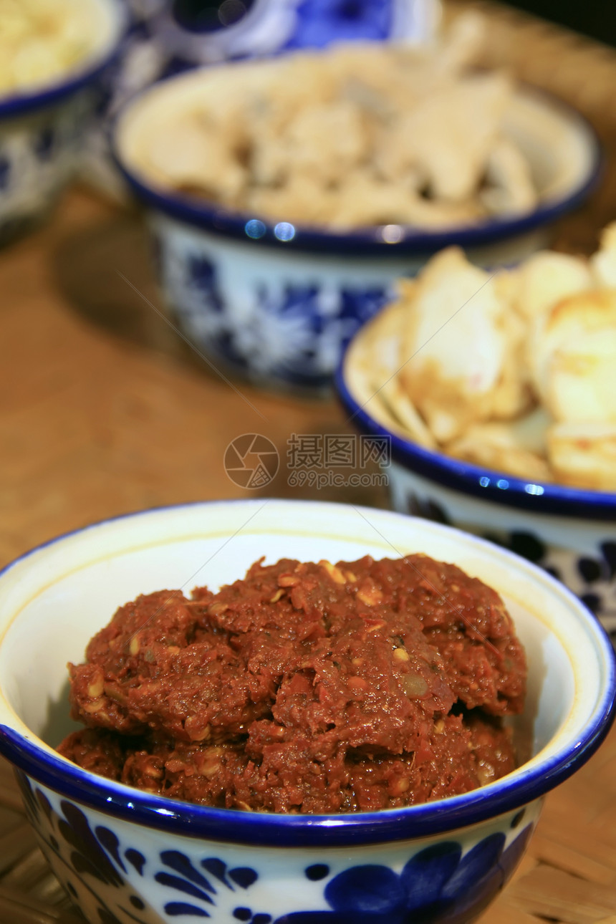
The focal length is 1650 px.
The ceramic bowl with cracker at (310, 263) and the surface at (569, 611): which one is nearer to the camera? the surface at (569, 611)
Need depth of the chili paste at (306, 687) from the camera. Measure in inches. approximately 11.0 in
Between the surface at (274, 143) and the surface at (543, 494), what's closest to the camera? the surface at (543, 494)
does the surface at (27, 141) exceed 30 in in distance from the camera no
